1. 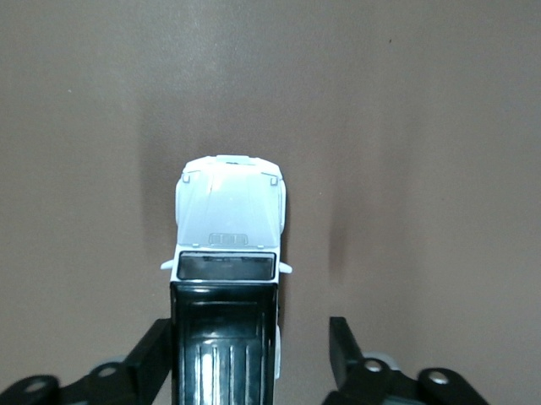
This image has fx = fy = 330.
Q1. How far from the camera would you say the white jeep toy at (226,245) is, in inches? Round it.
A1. 6 in

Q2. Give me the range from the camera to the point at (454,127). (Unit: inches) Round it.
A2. 7 in

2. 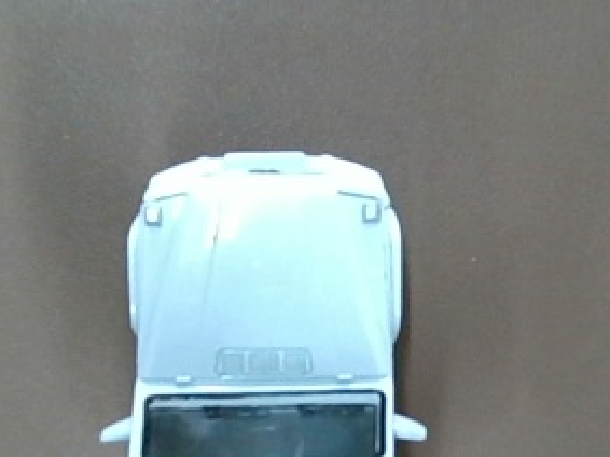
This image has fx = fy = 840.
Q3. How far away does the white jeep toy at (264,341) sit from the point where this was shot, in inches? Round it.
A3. 6 in

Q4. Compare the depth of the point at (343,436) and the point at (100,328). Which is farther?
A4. the point at (100,328)

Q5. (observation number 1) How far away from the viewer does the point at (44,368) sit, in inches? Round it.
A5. 7 in

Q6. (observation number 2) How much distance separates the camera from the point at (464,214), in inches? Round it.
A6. 7 in

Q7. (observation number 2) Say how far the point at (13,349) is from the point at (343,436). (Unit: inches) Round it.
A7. 3 in

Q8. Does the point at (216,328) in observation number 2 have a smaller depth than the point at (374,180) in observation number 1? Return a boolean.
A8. true

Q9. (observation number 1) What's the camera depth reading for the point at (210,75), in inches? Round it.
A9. 7 in

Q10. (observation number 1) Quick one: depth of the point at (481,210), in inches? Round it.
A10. 7 in

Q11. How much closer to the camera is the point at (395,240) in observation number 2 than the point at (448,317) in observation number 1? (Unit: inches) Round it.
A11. 1 in

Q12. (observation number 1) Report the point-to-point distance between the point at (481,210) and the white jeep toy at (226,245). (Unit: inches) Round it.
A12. 6 in

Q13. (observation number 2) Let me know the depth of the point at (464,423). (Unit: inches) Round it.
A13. 7 in

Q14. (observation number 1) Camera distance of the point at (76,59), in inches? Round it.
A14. 6 in

